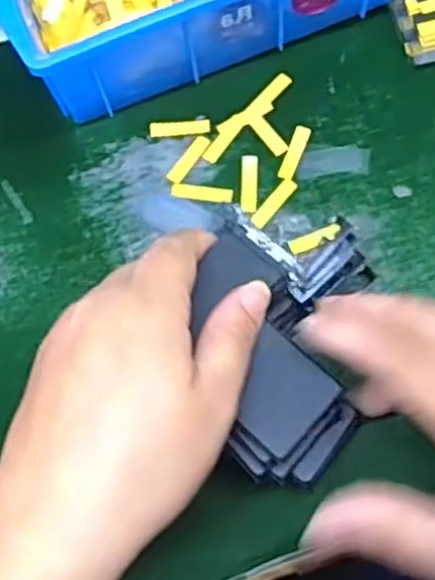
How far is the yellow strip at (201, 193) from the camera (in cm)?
35.5
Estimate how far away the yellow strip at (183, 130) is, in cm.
37.1
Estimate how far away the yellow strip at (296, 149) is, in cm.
36.2
